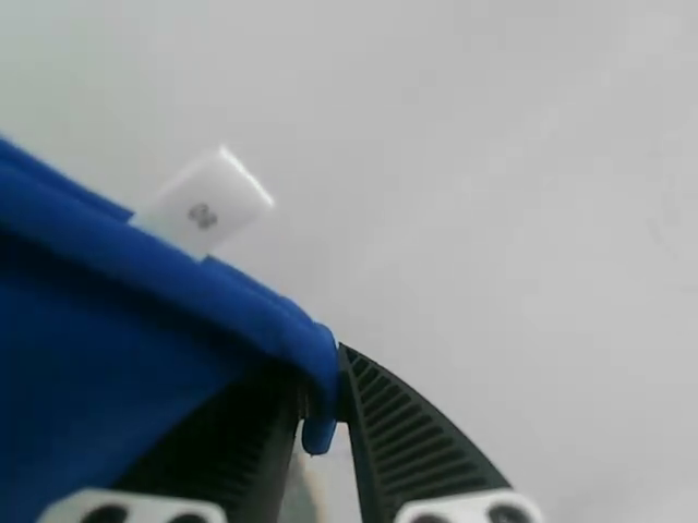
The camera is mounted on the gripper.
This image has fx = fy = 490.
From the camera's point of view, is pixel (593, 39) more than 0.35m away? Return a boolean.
True

